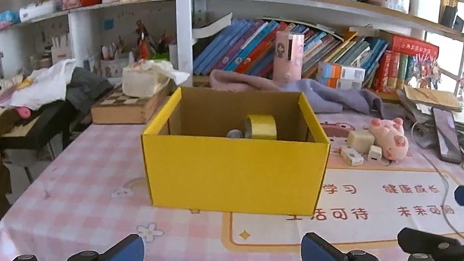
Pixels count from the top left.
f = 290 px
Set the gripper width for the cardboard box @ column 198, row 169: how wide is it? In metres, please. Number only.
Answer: 0.235
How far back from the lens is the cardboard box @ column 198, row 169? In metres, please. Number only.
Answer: 0.365
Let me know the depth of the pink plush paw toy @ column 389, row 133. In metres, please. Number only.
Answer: 0.515
